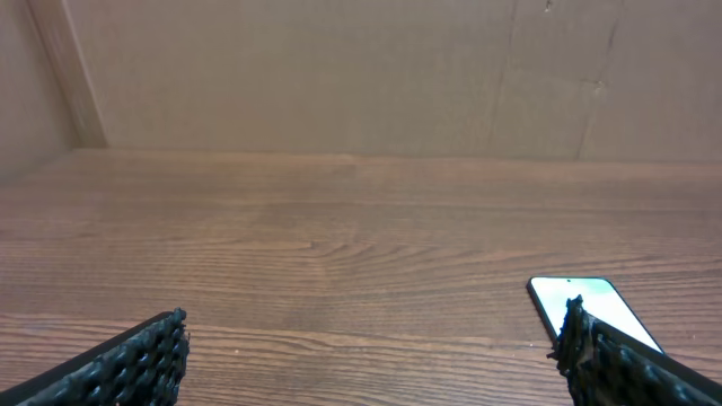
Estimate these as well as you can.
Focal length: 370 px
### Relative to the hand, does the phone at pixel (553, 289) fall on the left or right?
right

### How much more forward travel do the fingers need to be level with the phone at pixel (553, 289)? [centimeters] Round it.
20

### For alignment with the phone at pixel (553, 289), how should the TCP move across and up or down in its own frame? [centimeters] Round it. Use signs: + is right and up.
[18, -15]

